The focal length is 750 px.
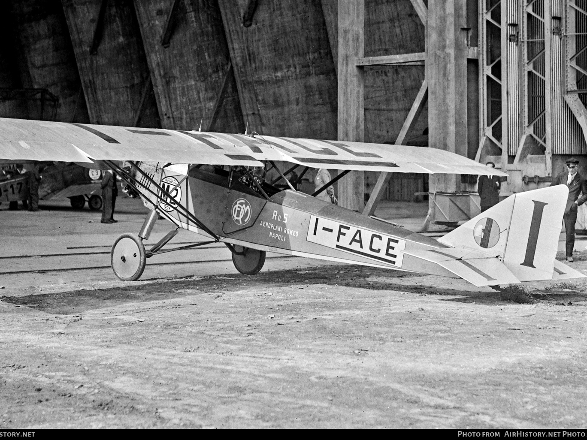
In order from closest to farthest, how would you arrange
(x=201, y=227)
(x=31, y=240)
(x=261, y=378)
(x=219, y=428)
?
(x=219, y=428) < (x=261, y=378) < (x=201, y=227) < (x=31, y=240)

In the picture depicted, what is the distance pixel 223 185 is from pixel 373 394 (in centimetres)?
693

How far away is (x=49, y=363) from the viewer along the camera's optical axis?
21.2ft

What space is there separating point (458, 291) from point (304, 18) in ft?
71.4

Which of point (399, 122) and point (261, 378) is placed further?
point (399, 122)

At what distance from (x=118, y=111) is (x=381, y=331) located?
109 feet

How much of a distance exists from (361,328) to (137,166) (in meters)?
5.40

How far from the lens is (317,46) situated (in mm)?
30167

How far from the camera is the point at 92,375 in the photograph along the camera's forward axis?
19.7 feet

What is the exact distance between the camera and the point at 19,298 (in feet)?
32.8

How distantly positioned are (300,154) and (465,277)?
3614 millimetres

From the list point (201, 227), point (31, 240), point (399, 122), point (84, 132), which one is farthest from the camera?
point (399, 122)

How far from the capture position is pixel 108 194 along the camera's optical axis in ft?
72.2

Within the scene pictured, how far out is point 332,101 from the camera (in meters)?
30.3

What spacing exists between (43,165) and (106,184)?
34.8ft

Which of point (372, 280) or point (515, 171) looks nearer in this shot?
point (372, 280)

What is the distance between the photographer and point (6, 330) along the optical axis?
7.92m

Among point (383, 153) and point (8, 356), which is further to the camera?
point (383, 153)

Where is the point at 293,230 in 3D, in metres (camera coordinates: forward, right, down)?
(10.95, 0.00, 0.15)

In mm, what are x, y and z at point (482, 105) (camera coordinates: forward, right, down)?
(19222, 4851, -2941)

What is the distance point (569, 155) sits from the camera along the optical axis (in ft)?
58.9

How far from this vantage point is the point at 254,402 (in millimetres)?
5244

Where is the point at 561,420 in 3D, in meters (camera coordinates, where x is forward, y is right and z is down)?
(4.79, 1.72, 1.29)
